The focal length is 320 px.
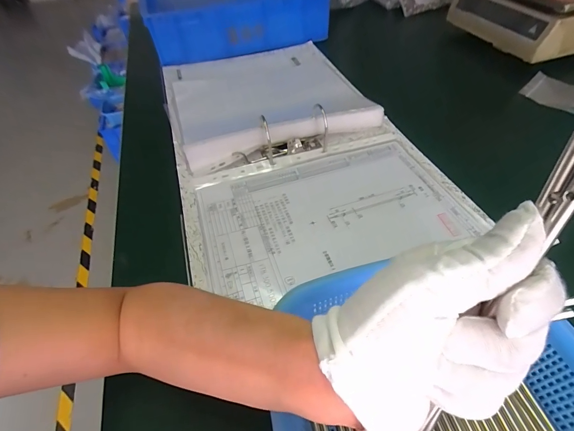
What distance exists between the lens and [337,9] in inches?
32.41

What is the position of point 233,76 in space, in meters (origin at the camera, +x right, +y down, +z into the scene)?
(-0.103, -0.269, 0.620)

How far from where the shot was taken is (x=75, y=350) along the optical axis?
0.696ft

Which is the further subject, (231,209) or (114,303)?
(231,209)

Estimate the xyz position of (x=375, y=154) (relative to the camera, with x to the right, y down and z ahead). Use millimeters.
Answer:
(127, -88, 458)

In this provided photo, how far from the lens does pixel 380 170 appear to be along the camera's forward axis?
1.413 ft

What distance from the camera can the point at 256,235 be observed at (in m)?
0.37

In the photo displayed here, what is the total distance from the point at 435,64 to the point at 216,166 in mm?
829

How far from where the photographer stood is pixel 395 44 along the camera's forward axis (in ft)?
2.94

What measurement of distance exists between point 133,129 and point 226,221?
0.36 m

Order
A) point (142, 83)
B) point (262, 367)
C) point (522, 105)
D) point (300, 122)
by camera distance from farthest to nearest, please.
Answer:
point (142, 83), point (522, 105), point (300, 122), point (262, 367)

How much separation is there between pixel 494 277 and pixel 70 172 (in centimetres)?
183.0

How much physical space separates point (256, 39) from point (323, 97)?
229 mm

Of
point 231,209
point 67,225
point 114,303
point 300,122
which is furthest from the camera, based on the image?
point 67,225

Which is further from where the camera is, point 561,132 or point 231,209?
point 561,132

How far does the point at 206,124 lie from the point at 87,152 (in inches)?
51.94

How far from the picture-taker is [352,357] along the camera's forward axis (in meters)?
0.12

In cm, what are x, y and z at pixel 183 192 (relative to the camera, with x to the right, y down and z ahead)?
(-13.9, -3.1, 43.1)

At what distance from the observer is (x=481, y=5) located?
0.66 meters

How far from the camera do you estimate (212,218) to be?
0.39 m

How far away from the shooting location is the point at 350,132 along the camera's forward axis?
1.624 feet

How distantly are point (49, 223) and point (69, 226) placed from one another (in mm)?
87
